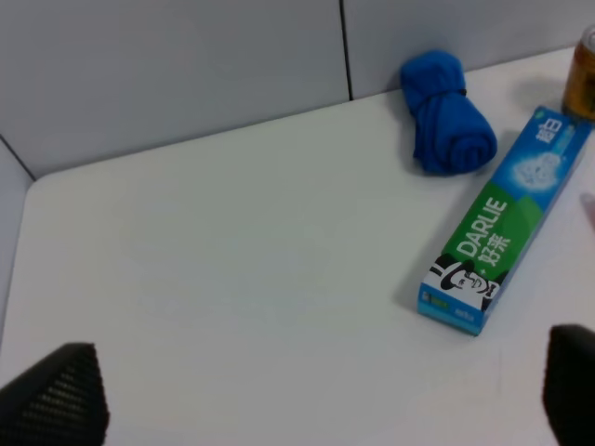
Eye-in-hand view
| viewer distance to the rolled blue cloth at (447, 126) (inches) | 21.6 |
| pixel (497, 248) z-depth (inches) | 18.6 |
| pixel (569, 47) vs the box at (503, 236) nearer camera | box at (503, 236) |
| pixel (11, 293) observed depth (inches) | 22.8 |
